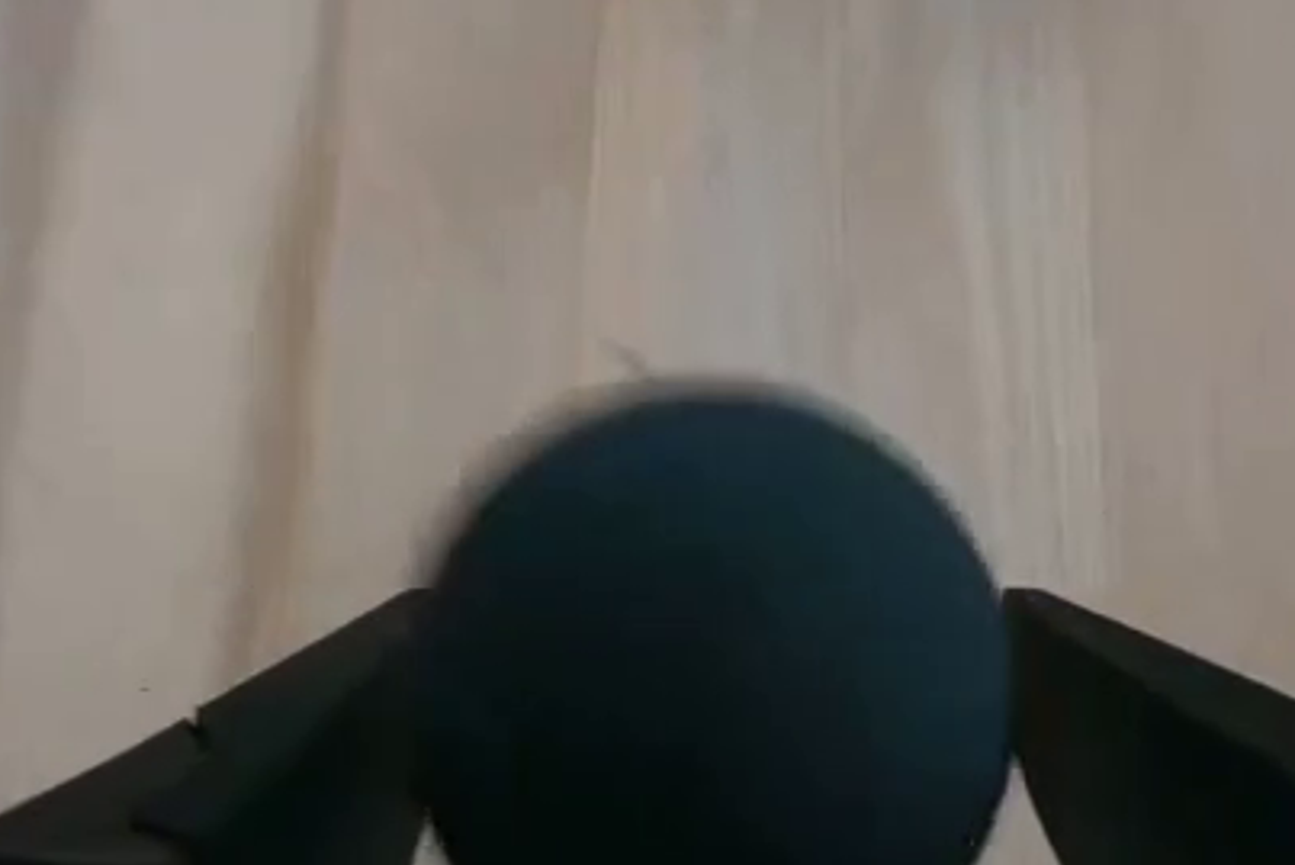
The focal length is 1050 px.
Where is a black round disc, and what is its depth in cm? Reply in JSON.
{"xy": [718, 689], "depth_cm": 8.8}
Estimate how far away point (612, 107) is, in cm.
20.4
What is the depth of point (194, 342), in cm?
19.0
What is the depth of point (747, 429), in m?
0.092
